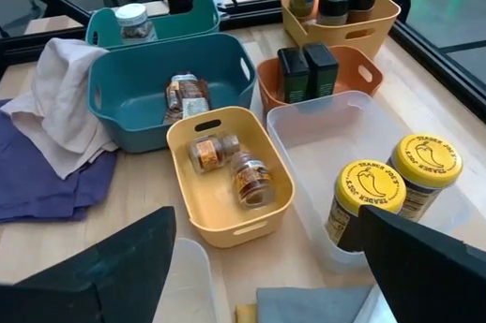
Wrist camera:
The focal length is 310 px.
remaining gripper advance to the packet at 184,94 (centimetres)? Return JSON.
Answer:
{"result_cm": 35.5}
Shift needed to aim at the packet at 184,94, excluding any forward motion (centimetres)? Return JSON. Positive means right and up.
Answer:
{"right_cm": -8.7, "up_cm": 0.2}
From the fingertips, how would one move along the gripper's axes to arrive at the white-capped jar at 132,22 (centimetres)? Return JSON. Count right and up and forward as positive.
Answer:
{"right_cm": -16.1, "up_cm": 10.1, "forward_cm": 38.8}
